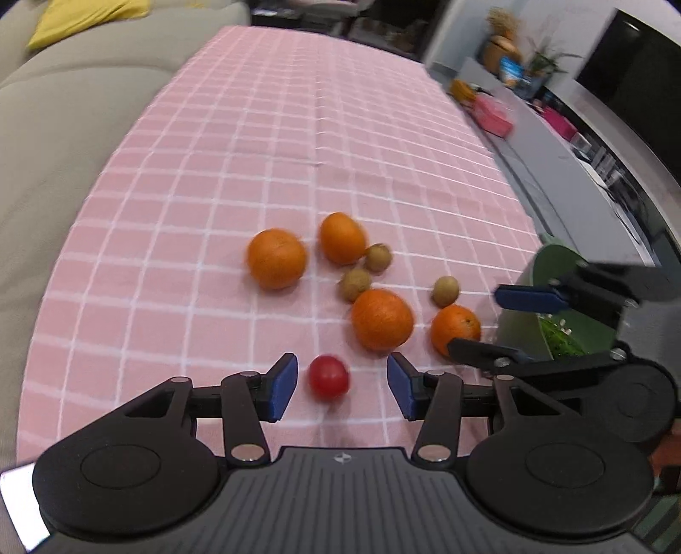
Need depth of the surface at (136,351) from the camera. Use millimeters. It's about 185 millimeters away.
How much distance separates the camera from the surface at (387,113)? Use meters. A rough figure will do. 0.49 meters, roughly.
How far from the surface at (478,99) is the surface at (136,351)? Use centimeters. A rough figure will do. Around 236 centimeters.
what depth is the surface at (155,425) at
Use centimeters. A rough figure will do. Maybe 6 centimeters.
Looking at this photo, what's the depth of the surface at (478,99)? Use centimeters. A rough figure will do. Around 180 centimeters.
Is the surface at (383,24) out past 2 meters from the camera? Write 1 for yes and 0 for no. 1
